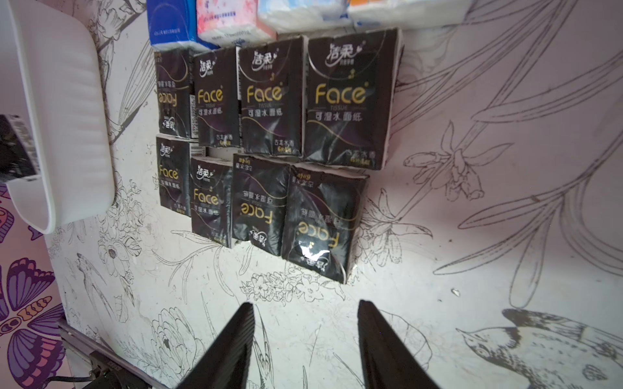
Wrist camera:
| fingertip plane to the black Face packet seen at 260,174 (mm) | 72 |
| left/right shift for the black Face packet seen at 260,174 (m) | left by 0.032 |
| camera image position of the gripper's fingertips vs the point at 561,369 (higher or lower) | higher |
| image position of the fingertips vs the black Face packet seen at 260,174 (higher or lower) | lower |
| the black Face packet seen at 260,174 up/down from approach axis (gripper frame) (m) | up by 0.031 |
